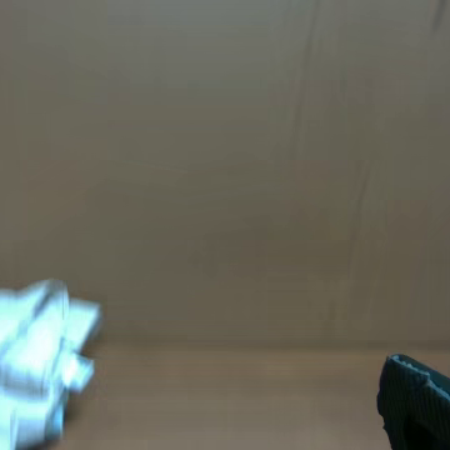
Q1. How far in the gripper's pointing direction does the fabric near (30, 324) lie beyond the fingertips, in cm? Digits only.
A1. 30.5

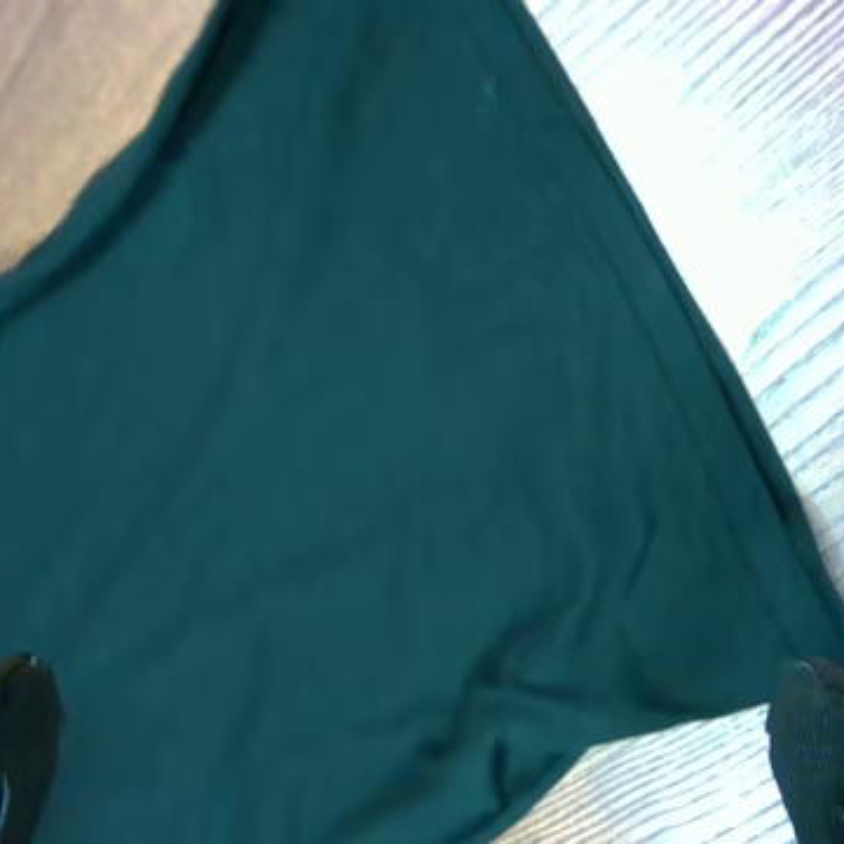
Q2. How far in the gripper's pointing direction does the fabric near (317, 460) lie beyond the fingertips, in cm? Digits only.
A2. 27.3

